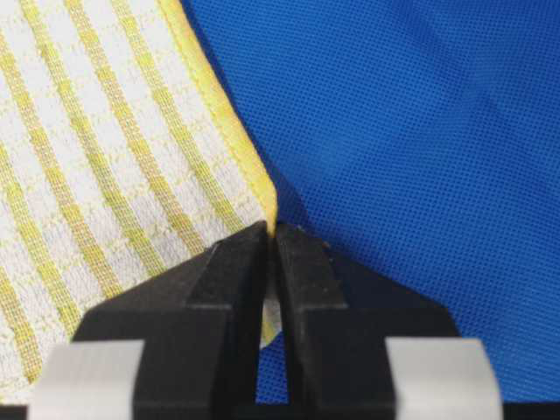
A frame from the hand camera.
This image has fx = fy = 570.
Find any towel and give the pixel. (x=105, y=157)
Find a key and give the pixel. There isn't a key in this view.
